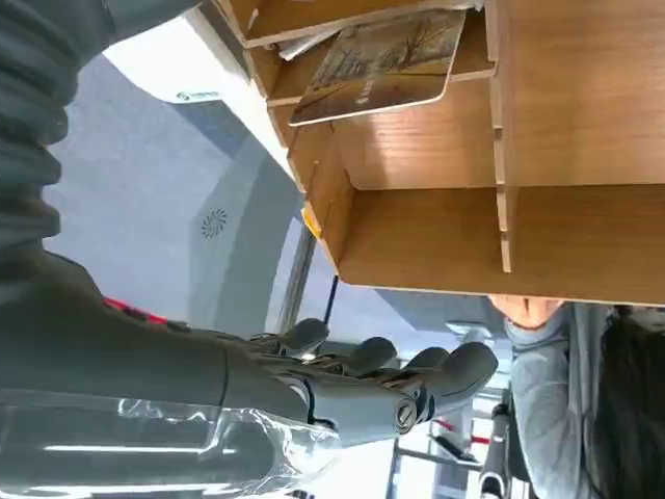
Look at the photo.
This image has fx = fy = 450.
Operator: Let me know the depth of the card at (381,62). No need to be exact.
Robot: 16 cm.
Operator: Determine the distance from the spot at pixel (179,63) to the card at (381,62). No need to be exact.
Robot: 18 cm.
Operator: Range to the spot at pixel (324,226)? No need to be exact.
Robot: 25 cm.
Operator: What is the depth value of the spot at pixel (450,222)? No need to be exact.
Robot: 24 cm.
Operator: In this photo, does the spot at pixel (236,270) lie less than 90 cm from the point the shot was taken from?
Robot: No.
